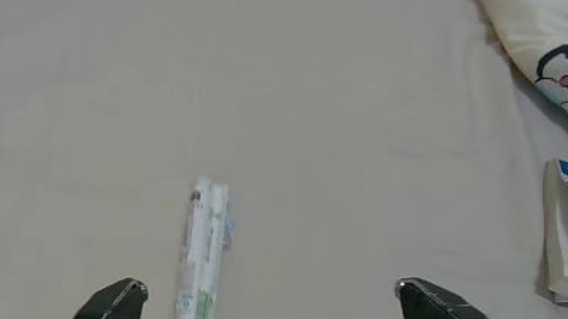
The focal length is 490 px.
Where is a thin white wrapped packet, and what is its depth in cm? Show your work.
Position in the image: (199, 264)
Endpoints: (179, 264), (220, 271)
Span in pixels = √((220 − 179)² + (271 − 264)²) = 42 px
Physical span ≈ 3.2 cm
Depth = focal length × physical span / span in pixels = 490 × 3.2 / 42 = 37.3 cm
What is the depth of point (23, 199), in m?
0.40
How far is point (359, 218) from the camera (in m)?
0.40
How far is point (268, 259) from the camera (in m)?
0.38
